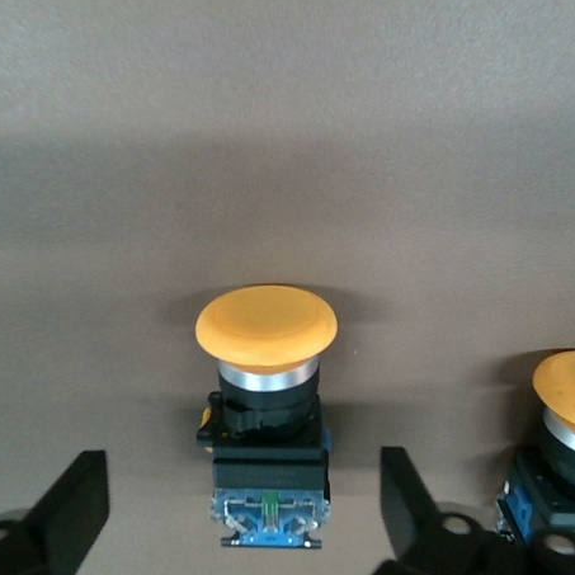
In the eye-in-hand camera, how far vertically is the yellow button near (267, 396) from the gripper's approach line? 3.2 centimeters up
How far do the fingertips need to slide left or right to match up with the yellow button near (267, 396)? 0.8 centimeters right
